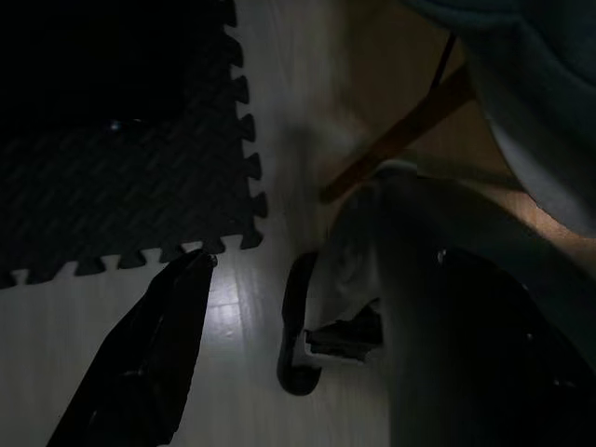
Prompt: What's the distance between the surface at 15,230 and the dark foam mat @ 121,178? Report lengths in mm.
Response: 173mm or so.

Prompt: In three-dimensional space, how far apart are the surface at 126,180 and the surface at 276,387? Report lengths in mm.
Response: It's about 384mm.

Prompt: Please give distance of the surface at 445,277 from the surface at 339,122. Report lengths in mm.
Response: They're about 520mm apart.

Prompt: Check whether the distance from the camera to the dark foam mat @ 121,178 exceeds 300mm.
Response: Yes.

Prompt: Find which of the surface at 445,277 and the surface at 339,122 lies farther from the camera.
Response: the surface at 339,122

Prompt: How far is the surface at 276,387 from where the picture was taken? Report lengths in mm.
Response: About 586mm.

